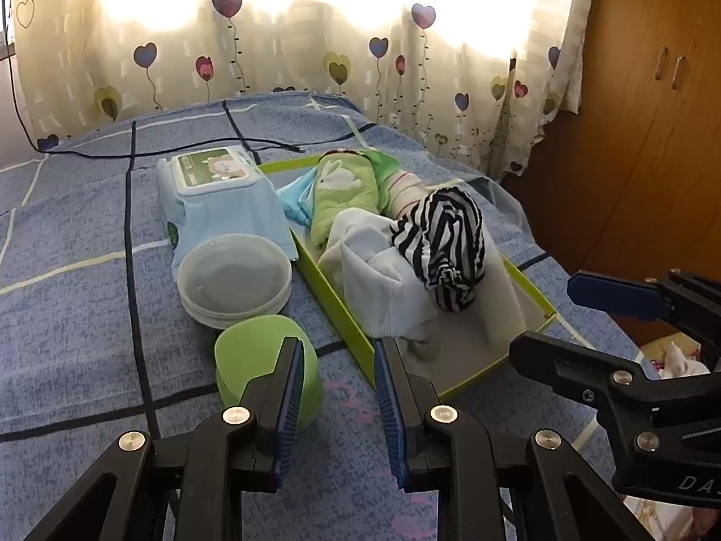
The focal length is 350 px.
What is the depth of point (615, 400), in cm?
7.6
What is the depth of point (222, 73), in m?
0.57
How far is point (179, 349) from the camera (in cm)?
21.8
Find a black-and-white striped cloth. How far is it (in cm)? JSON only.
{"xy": [440, 236], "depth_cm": 22.6}
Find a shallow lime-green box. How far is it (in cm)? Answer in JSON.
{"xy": [465, 359], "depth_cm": 23.3}
